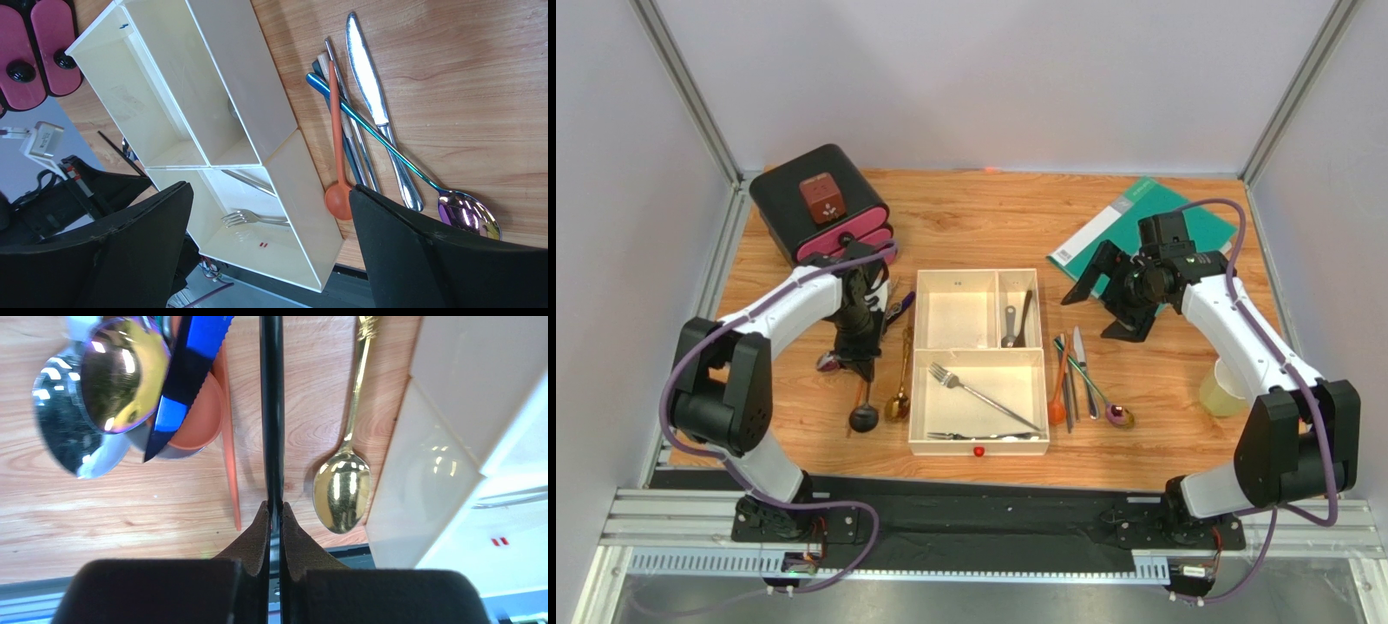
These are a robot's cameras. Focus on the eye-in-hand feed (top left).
The side-to-side move that centers the gripper on the table knife located at (373, 96) is 85 mm right.
The purple spoon located at (467, 214) is at a depth of 223 mm.
In this image, the purple spoon located at (467, 214) sits on the gripper's right.
Measured against the claw, the orange spoon located at (336, 141) lies right.
